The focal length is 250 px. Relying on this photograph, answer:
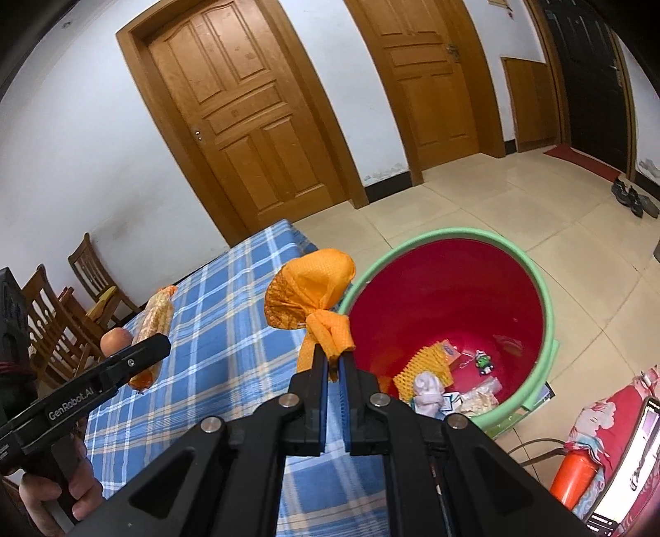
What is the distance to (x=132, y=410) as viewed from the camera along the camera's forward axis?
262 mm

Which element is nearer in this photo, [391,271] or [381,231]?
[391,271]

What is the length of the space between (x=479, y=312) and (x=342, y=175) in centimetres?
145.0

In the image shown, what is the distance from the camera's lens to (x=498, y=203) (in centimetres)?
117.5

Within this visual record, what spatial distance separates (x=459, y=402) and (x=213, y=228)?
1.647m

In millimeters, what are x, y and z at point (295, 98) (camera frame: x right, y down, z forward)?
(-228, -1239, 1313)

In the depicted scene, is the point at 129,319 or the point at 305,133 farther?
the point at 129,319

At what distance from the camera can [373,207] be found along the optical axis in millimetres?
1599

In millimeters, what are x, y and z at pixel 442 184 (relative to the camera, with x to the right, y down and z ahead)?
(770, -704, 1520)

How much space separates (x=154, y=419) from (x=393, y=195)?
173.5 centimetres

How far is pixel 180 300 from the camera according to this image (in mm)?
428

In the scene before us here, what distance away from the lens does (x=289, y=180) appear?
167.4cm

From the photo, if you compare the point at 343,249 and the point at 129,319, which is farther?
the point at 129,319

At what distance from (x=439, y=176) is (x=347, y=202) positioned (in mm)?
735

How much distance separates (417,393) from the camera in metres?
0.340

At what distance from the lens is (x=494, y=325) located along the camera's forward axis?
13.55 inches

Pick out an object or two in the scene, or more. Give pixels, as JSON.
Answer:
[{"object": "orange mesh bag", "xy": [309, 291]}]

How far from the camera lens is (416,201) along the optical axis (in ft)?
4.849
